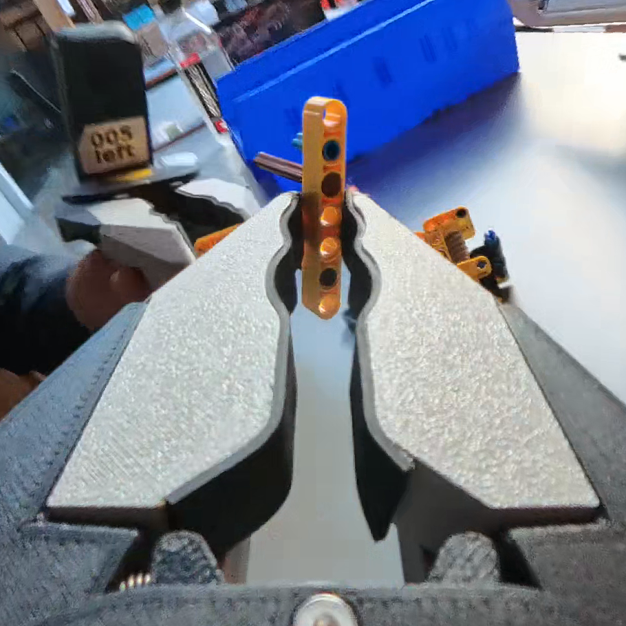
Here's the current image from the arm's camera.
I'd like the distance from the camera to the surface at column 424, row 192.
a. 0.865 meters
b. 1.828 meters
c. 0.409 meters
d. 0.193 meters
c
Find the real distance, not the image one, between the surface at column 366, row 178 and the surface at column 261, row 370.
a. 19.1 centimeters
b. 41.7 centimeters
b
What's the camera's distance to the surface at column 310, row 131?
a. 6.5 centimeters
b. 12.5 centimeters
b
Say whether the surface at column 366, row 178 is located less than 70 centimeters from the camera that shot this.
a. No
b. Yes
b
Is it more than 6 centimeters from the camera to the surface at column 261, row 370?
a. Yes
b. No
a
